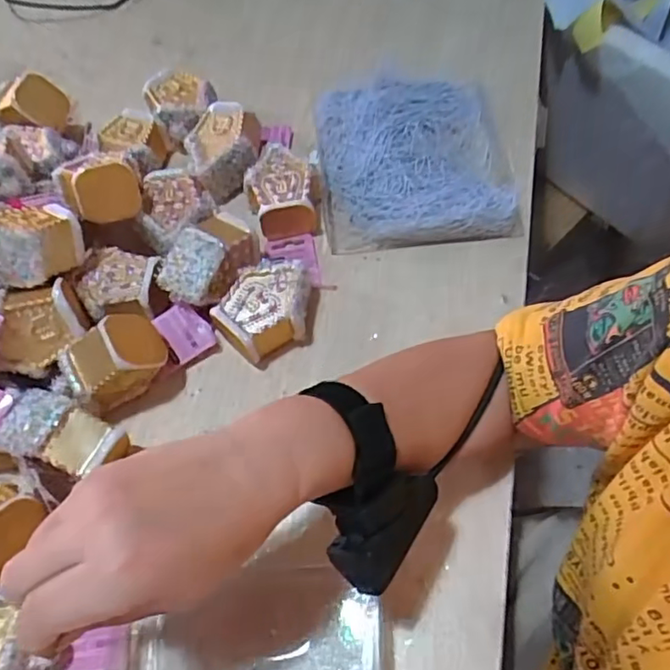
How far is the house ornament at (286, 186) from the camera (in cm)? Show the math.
Edge pixels: (277, 144), (277, 240)
Actual size ≈ 8.9 cm
Size in the image = 240 - 144 = 96 px
Focal length ≈ 600 px
Depth = focal length · actual size / size in the image = 600 · 8.9 / 96 = 55.6 cm
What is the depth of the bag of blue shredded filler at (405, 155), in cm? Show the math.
Edge pixels: (320, 168), (511, 169)
Actual size ≈ 18.9 cm
Size in the image = √((511 - 320)² + (169 - 168)²) = 191 px
Depth = focal length · actual size / size in the image = 600 · 18.9 / 191 = 59.4 cm
